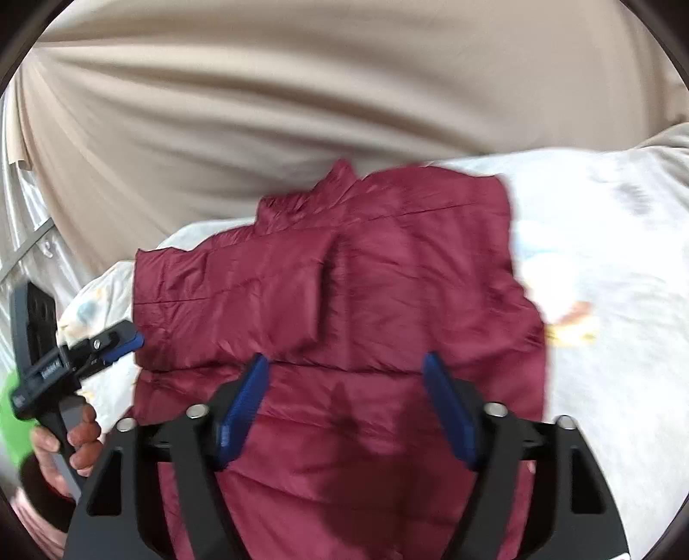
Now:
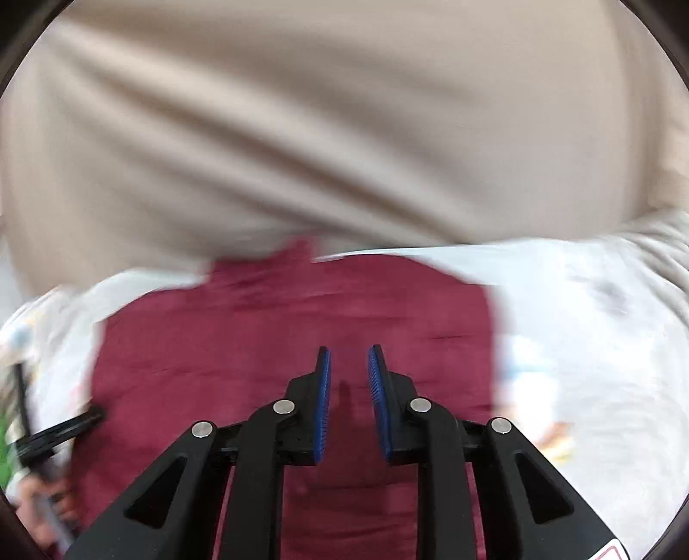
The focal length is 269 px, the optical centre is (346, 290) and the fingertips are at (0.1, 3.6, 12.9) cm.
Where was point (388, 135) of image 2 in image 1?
[395, 68]
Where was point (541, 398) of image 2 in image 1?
[562, 278]
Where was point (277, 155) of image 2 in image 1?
[302, 99]
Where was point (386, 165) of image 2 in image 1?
[399, 92]
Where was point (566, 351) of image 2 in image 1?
[587, 240]
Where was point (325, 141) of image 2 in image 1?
[341, 81]
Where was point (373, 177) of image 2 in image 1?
[389, 104]
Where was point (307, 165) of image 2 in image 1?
[330, 103]
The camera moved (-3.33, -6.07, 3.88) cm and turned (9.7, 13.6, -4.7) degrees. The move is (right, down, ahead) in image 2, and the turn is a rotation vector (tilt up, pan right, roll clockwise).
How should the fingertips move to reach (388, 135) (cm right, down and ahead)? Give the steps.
In image 1: (395, 68)
Lens distortion: too large to triangulate
Depth by eye: about 26.9 cm
Right of the camera: about 4.8 cm
Down from the camera: about -17.8 cm
From the fingertips = (right, down, depth) - fingertips = (4.8, -17.8, 26.9) - (0.1, 3.6, 12.9) = (4.7, -21.4, 14.0) cm
Between the fingers? no
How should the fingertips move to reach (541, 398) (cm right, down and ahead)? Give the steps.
In image 1: (562, 278)
Lens distortion: too large to triangulate
Depth by eye: about 18.1 cm
Right of the camera: about 17.8 cm
Down from the camera: about 9.8 cm
From the fingertips = (right, down, depth) - fingertips = (17.8, 9.8, 18.1) - (0.1, 3.6, 12.9) = (17.7, 6.2, 5.2) cm
Between the fingers? no
